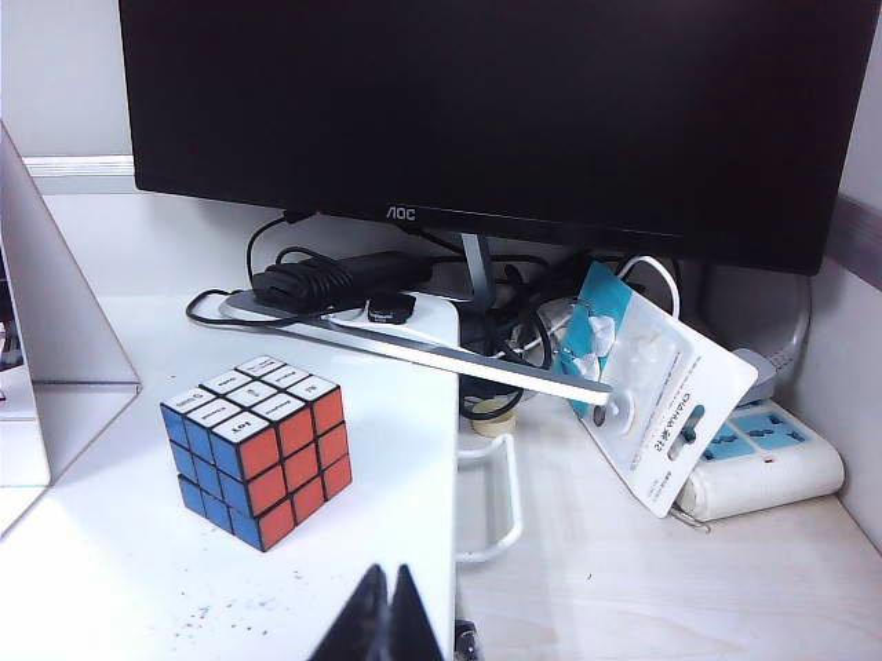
| forward gap from the jaw tips along the approach axis to the blue-and-white card package near (648, 393) | 25.4 centimeters |
| the blue-and-white card package near (648, 393) sideways correction | 12.9 centimeters right |
